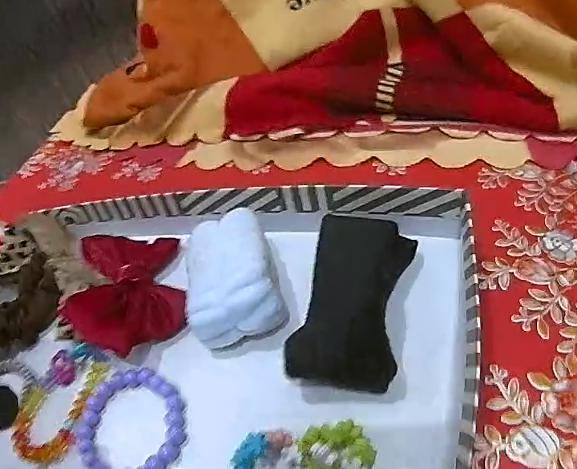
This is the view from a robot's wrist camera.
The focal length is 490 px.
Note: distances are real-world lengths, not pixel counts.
- need distance point (544,419) to point (554,151)
- around 0.220 m
- In this image, is point (296,413) over 0.5 m away from the camera? Reply YES or NO.
- NO
- Is point (253,227) out past 0.6 m from the camera? Reply YES or NO.
- NO
- Pick the nearer of point (389,332) and point (544,419).
- point (544,419)
- In this picture, how far from the camera is point (77,224)?
- around 0.362 m
